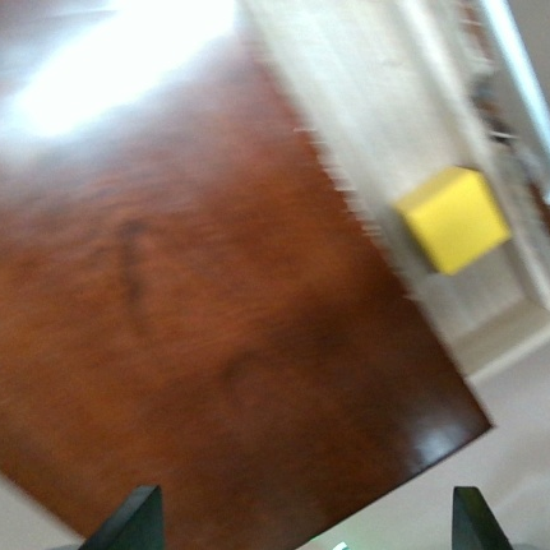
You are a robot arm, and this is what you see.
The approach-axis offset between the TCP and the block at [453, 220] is 15.4 cm.
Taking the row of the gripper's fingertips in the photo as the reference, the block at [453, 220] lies above it.
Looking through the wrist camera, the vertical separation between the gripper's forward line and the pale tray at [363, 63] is 20.5 cm up.
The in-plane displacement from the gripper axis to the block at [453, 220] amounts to 8.1 cm to the right and 10.6 cm up.
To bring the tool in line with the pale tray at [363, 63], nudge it right.
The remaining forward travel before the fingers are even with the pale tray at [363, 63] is 16.5 cm.
